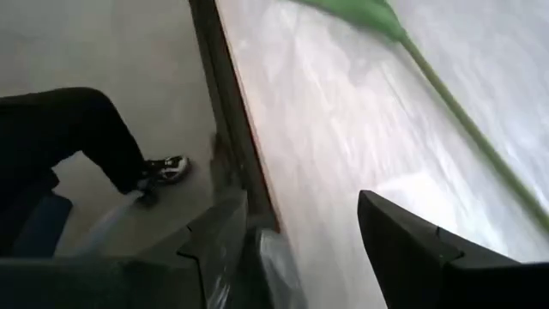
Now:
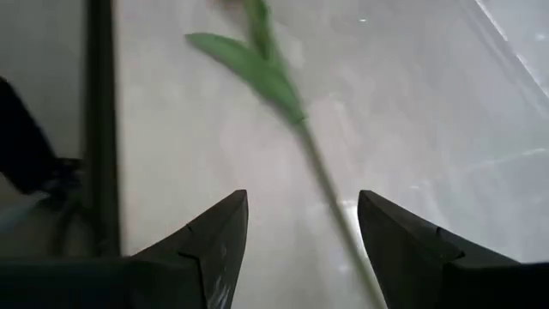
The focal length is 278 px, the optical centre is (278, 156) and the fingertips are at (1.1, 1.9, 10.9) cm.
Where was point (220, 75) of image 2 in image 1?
[313, 17]
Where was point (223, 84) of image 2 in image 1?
[318, 25]
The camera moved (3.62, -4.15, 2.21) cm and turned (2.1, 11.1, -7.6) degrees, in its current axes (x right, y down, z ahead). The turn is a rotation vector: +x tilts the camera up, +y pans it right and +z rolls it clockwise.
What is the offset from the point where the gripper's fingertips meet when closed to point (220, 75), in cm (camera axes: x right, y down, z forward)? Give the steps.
In image 1: (313, 17)
Lens distortion: small
With the camera's turn undone = (313, 17) rotated by (-2.1, -11.1, 7.6) degrees = (276, 33)
Disparity in x = 276 - 220 = 56 px
Pixels from centre = 276 - 278 = -2 px
Depth = (focal length * move right - pixels from centre * move ahead) / disparity = (278 * 3.62 - (-2) * 2.21) / 56 = (1006.36 - (-4.42)) / 56 = 1010.78 / 56 = 18.0 cm
Right of the camera = (x - centre x) * depth / focal length = (220 - 278) * 18.0 / 278 = -3.8 cm
Down from the camera = (y - centre y) * depth / focal length = (75 - 156) * 18.0 / 278 = -5.2 cm
From the fingertips = (right, down, depth) - fingertips = (-3.8, -5.2, 18.0) - (1.1, 1.9, 10.9) = (-4.9, -7.1, 7.1) cm
If I closed now, would that point be between the fingertips? no
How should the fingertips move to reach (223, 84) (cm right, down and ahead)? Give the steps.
In image 1: (318, 25)
Lens distortion: small
With the camera's turn undone = (318, 25) rotated by (-2.1, -11.1, 7.6) degrees = (280, 42)
Disparity in x = 280 - 223 = 57 px
Pixels from centre = 280 - 278 = 2 px
Depth = (focal length * move right - pixels from centre * move ahead) / disparity = (278 * 3.62 - 2 * 2.21) / 57 = (1006.36 - 4.42) / 57 = 1001.94 / 57 = 17.6 cm
Right of the camera = (x - centre x) * depth / focal length = (223 - 278) * 17.6 / 278 = -3.5 cm
Down from the camera = (y - centre y) * depth / focal length = (84 - 156) * 17.6 / 278 = -4.6 cm
From the fingertips = (right, down, depth) - fingertips = (-3.5, -4.6, 17.6) - (1.1, 1.9, 10.9) = (-4.6, -6.5, 6.7) cm
If I closed now, would that point be between the fingertips? no
